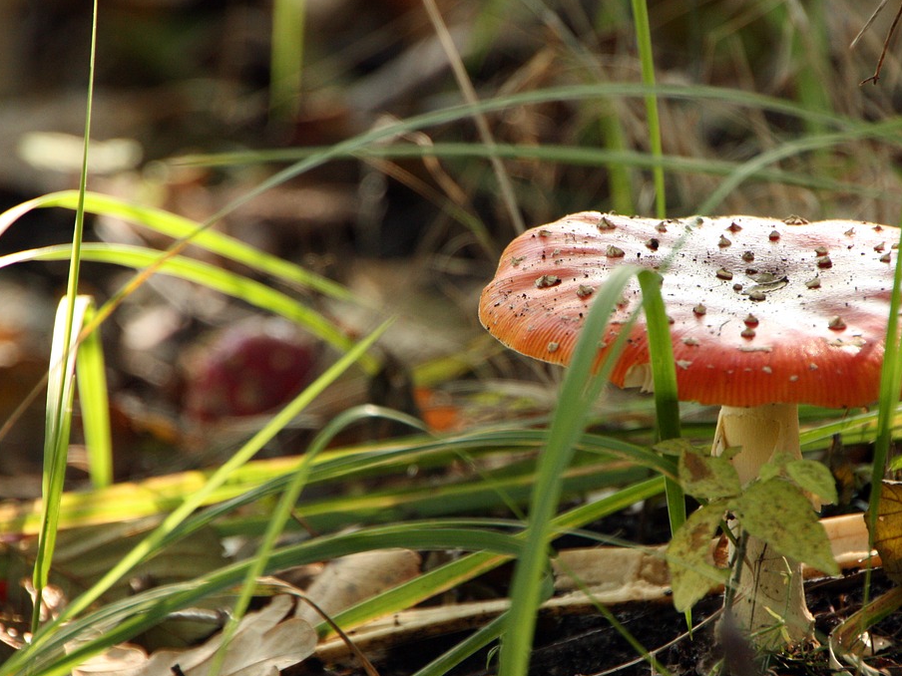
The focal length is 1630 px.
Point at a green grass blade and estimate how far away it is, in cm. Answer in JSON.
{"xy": [543, 515], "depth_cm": 30.3}
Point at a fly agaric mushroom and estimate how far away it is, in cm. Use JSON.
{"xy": [766, 332], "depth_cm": 35.3}
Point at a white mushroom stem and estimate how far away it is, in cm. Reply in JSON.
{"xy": [762, 561], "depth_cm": 39.9}
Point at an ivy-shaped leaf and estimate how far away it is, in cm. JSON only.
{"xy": [694, 556], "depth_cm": 33.9}
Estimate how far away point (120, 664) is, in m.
0.439
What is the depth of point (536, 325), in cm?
36.6
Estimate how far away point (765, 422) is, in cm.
40.2
